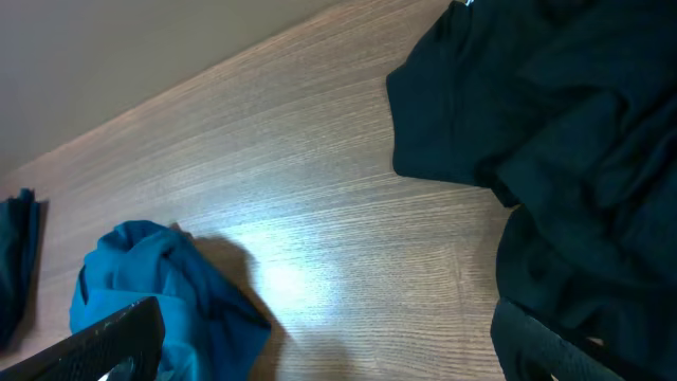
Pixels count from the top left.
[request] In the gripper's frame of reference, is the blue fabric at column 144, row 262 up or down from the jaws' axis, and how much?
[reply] Down: 0.139m
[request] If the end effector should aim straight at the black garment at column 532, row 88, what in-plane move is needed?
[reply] Right: 0.132m / up: 0.038m
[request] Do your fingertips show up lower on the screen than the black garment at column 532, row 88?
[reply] Yes
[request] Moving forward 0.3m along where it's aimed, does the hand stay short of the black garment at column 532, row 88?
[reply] No
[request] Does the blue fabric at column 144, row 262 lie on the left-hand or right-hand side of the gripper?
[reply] Left
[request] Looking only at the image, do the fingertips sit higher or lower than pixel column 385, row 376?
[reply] Higher
